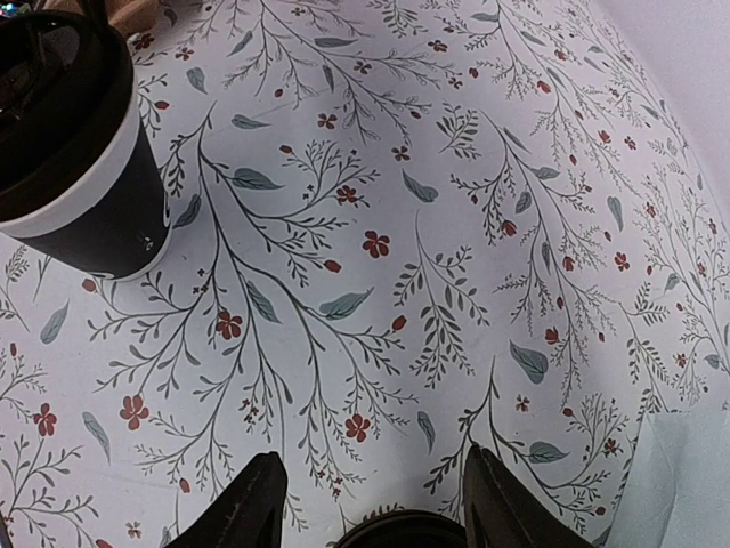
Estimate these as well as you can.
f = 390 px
[INFO] farther from camera (the surface at x=639, y=77 vs the surface at x=272, y=126): the surface at x=639, y=77
[INFO] which nearer the surface at x=334, y=507 or the surface at x=205, y=239: the surface at x=334, y=507
[INFO] more distant: the surface at x=356, y=275 or the surface at x=306, y=464: the surface at x=356, y=275
[INFO] true distance the surface at x=254, y=393 to the surface at x=639, y=77: 53.4 cm
[INFO] camera depth of the surface at x=254, y=393: 19.2 cm
[INFO] the surface at x=334, y=507 to the surface at x=356, y=275 straight line: 13.0 cm
